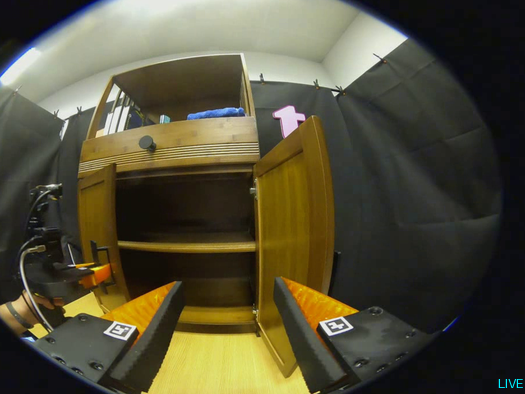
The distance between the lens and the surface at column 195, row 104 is 83.0 centimeters.
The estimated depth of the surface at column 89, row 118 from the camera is 68.8 centimeters.
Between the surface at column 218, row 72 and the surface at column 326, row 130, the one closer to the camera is the surface at column 218, row 72.
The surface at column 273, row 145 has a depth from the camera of 94.8 centimeters.
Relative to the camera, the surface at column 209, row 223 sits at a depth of 79.6 centimeters.
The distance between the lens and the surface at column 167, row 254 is 77.9 centimeters.
